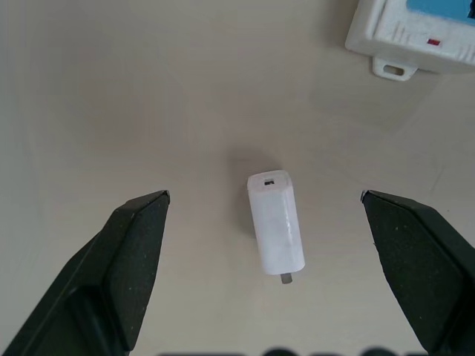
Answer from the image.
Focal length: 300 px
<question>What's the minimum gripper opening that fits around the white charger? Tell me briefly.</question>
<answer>The physical width of the white charger comes out to 22 mm.</answer>
